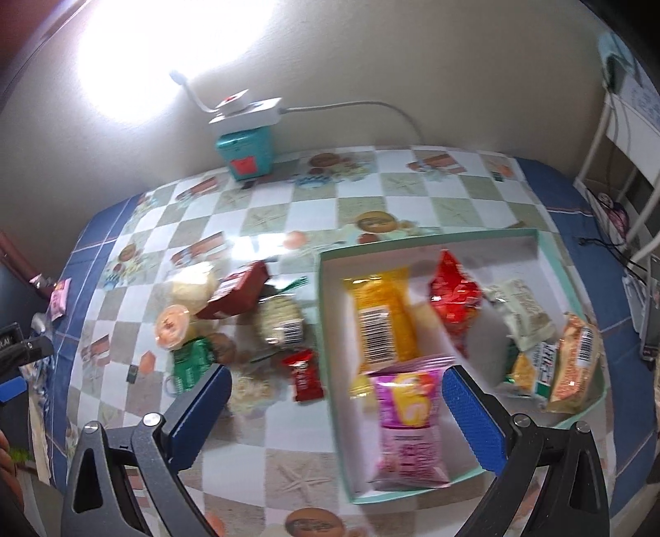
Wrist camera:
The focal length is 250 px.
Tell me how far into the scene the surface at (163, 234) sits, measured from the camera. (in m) 0.353 m
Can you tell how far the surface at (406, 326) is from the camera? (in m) 0.195 m
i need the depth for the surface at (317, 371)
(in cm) 22.3 cm
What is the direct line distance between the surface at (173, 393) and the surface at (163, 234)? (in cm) 27.1 cm
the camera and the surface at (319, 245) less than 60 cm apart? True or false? true
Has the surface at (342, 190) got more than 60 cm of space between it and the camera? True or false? false
